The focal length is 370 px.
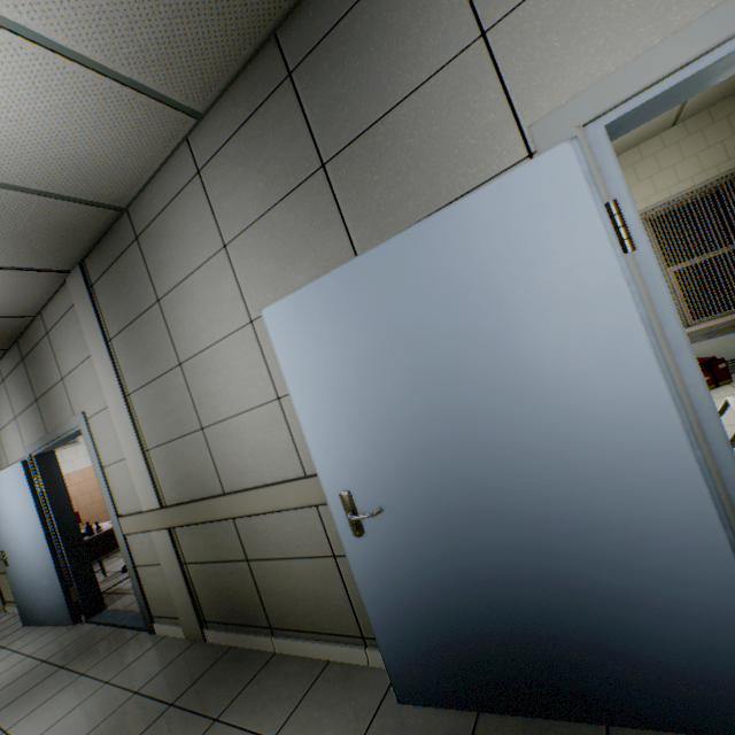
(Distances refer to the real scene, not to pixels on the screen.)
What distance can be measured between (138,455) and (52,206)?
6.26 feet

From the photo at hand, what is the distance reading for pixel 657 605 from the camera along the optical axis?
1247 mm

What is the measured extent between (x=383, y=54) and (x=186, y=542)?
3.42 meters

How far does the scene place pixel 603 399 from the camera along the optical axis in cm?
124

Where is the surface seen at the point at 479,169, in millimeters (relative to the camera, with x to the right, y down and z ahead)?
(438, -775, 1438)

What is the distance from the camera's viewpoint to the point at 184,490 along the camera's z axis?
2.85 meters

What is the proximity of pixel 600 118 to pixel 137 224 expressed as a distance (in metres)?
2.82

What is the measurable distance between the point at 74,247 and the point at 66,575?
394 centimetres

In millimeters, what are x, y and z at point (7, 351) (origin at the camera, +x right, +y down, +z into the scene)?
(-4229, -182, 4316)

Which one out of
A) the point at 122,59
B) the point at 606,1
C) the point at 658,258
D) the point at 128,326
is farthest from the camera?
the point at 658,258

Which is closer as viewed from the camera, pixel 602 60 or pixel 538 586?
pixel 602 60

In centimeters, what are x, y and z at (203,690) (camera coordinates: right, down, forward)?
(-107, 211, 240)

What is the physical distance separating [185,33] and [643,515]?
2695 millimetres

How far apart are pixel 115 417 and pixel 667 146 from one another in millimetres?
7182

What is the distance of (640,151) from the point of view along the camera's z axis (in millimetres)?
4992

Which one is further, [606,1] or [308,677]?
[308,677]

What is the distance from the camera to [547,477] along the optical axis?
1350 millimetres

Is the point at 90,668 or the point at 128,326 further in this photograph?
the point at 90,668

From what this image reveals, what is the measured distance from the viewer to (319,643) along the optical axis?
2293 mm

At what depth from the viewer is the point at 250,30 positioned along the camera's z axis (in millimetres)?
1747

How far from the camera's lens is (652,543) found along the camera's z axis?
1.23m

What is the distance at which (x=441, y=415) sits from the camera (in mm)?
1496

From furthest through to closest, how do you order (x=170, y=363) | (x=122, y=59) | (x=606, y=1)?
(x=170, y=363), (x=122, y=59), (x=606, y=1)
